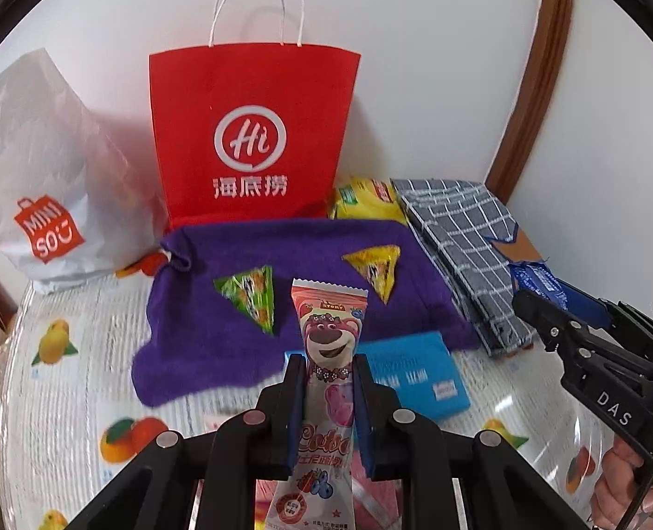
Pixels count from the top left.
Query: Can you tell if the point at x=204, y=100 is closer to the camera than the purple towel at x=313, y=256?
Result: Yes.
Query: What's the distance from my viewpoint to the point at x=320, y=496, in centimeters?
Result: About 7.1 cm.
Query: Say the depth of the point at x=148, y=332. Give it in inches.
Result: About 10.6 in.
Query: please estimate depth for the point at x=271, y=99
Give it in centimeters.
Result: About 27.2 cm.
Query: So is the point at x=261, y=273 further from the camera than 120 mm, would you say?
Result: Yes.
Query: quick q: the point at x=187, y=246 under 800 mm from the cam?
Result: Yes.
